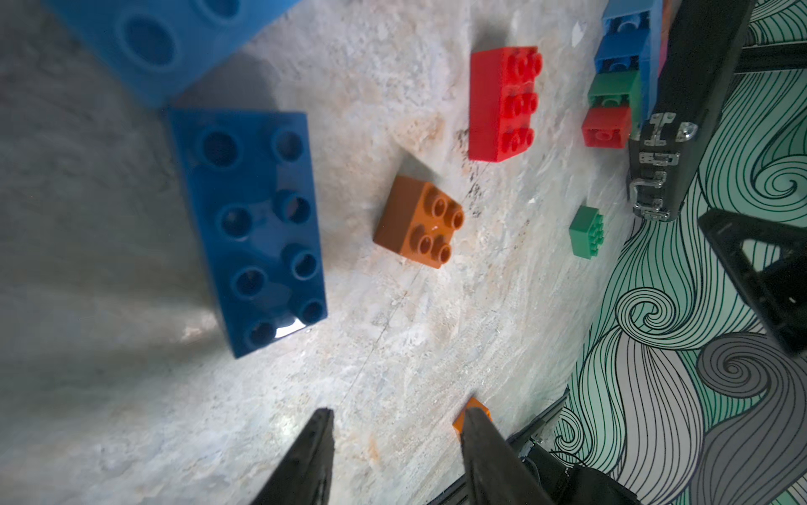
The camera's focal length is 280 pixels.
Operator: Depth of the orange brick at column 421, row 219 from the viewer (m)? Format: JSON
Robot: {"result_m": 0.124}
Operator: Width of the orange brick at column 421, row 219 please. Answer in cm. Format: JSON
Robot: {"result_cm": 3.6}
